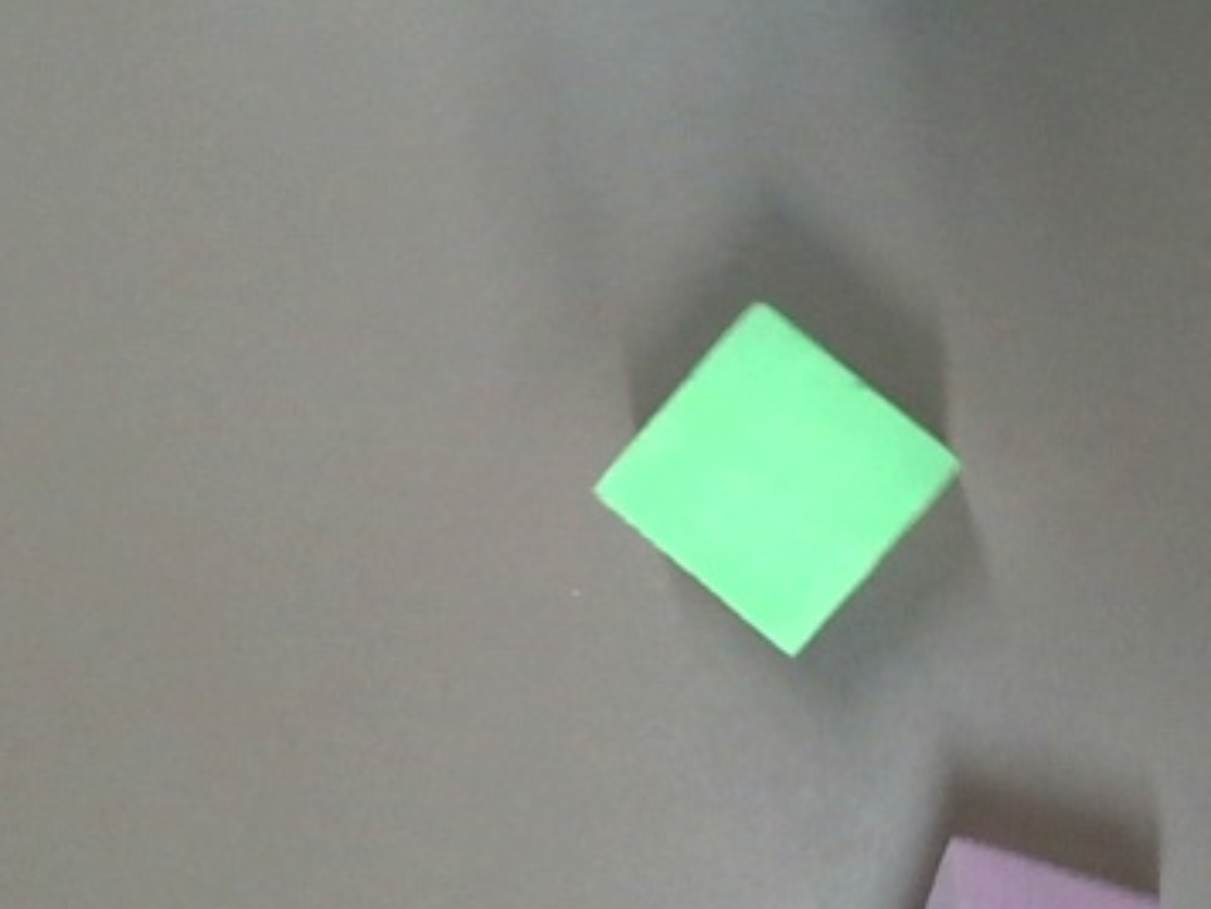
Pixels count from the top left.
1. Is the green block small enough across to fit a 3 centimetres opening? Reply YES or NO.
NO
